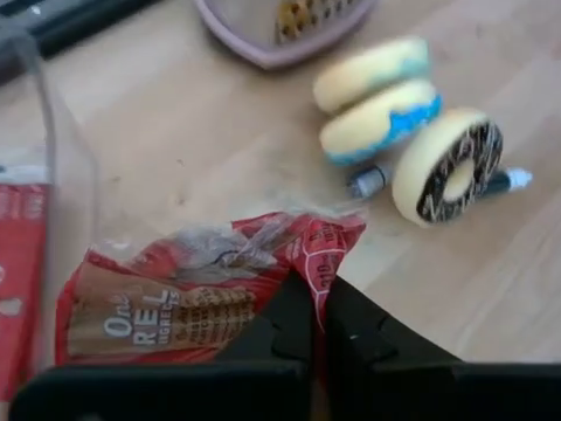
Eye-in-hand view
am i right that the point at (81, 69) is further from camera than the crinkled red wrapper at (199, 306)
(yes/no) Yes.
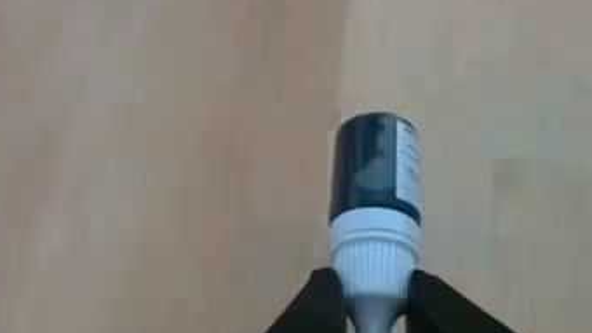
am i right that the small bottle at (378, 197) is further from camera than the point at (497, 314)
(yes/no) No.
